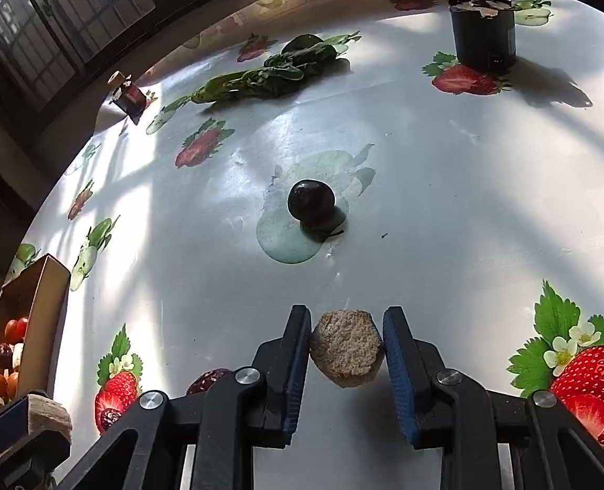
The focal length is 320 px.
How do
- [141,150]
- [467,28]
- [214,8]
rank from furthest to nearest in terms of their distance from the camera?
[214,8] > [141,150] > [467,28]

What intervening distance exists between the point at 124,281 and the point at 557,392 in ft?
0.965

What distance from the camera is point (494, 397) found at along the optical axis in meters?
0.066

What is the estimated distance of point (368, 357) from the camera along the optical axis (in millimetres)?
105

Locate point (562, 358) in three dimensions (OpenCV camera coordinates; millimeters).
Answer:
(104, 49, 94)

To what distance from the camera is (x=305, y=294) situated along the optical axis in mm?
166

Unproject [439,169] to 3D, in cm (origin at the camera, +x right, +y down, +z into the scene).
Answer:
(8.1, -4.5, 17.5)

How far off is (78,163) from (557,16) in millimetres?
812

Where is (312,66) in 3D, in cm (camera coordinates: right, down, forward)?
(0.6, -18.4, 29.8)

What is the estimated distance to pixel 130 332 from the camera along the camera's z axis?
206 millimetres

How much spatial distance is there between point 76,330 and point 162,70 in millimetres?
551

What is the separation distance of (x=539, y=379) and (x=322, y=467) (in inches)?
3.83

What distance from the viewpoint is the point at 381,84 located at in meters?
0.252

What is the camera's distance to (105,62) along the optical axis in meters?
1.196

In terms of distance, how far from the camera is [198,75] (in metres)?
0.503

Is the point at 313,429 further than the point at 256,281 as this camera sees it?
No

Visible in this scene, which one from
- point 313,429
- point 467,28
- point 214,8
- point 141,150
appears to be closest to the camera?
point 313,429

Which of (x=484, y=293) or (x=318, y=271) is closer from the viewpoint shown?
(x=484, y=293)

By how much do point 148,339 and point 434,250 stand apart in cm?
18.7

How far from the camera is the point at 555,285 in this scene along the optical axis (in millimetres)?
110

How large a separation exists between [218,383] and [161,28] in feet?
4.617

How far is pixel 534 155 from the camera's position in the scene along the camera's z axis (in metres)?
0.151

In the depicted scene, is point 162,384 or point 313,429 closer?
point 313,429
